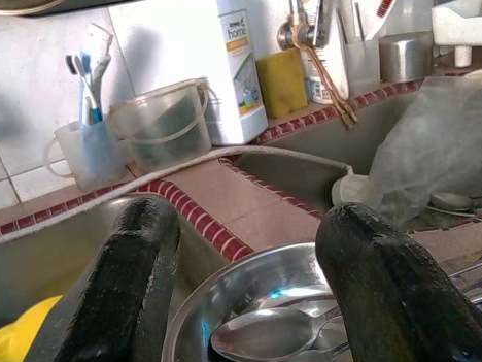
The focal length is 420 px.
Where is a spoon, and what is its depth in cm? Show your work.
Pixel: (266, 336)
Opposite edges: (210, 342), (319, 332)
Span in pixels = √((319 − 210)² + (342 − 332)²) = 109 px
Physical span ≈ 5.4 cm
Depth = focal length × physical span ÷ span in pixels = 420 × 5.4 ÷ 109 = 20.8 cm
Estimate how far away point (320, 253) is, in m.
0.105
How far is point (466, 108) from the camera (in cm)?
54.5
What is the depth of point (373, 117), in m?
0.619
